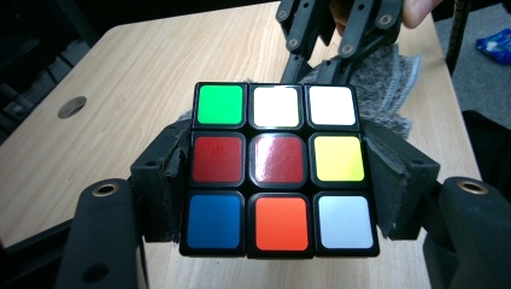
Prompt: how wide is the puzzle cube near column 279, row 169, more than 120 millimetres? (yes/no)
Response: no

